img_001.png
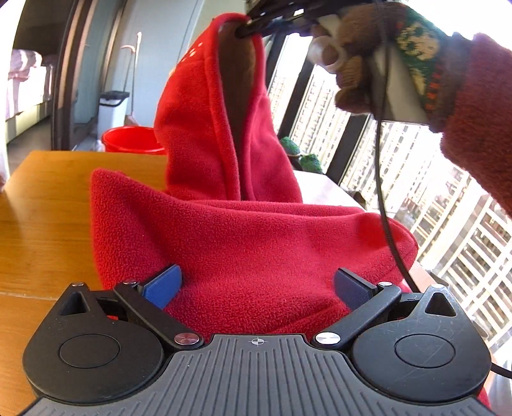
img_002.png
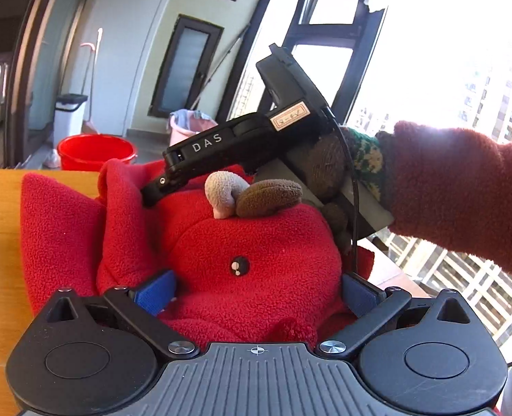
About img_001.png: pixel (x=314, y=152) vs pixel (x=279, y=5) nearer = pixel (x=279, y=5)
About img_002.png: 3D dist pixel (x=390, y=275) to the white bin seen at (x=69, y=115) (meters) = 1.8
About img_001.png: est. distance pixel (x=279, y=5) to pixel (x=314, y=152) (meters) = 1.5
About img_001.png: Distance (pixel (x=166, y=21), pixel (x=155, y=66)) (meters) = 0.5
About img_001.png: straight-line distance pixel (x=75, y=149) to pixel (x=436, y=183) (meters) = 2.2
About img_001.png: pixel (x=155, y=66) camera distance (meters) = 1.8
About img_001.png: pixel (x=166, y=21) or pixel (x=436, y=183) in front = pixel (x=436, y=183)
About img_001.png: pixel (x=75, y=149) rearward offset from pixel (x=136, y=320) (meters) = 1.2
